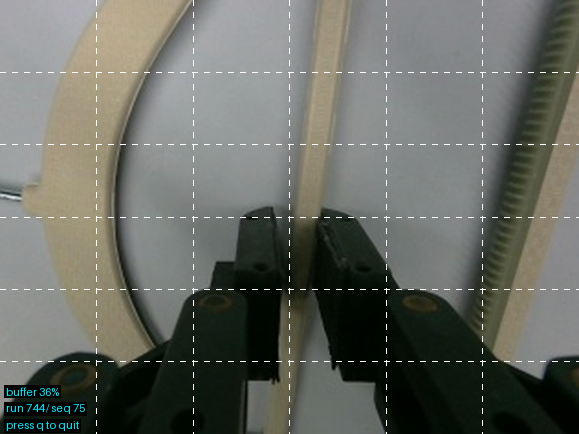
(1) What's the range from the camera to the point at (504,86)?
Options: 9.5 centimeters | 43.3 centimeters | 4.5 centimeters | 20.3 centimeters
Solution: 9.5 centimeters
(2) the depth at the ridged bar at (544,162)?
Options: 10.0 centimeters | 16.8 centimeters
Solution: 10.0 centimeters
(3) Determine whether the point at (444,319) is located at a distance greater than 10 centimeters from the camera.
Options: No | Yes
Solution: No
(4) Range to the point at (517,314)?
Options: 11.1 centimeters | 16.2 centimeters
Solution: 11.1 centimeters
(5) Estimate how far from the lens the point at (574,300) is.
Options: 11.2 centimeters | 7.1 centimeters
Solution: 11.2 centimeters
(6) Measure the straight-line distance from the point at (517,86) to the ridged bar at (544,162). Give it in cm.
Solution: 2.0 centimeters
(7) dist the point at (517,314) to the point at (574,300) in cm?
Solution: 1.6 centimeters
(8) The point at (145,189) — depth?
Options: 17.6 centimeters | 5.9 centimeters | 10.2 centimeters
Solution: 10.2 centimeters
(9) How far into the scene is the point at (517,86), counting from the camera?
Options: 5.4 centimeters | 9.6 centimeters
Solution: 9.6 centimeters
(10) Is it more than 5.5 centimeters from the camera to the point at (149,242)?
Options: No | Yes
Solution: Yes
